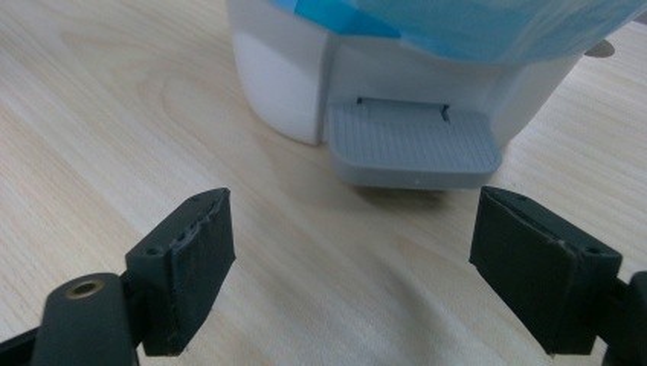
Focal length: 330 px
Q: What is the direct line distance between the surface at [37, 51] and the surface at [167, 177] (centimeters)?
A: The estimated distance from the surface at [167, 177] to the surface at [37, 51] is 13.7 centimeters.
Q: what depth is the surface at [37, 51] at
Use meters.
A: In this image, the depth of the surface at [37, 51] is roughly 0.199 meters.
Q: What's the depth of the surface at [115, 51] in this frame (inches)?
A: Looking through the camera, the surface at [115, 51] is about 8.1 inches away.
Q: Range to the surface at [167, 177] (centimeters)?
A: The surface at [167, 177] has a depth from the camera of 15.0 centimeters.
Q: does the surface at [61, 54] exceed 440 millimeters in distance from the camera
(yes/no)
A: no
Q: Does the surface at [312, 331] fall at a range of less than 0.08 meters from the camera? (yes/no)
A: no
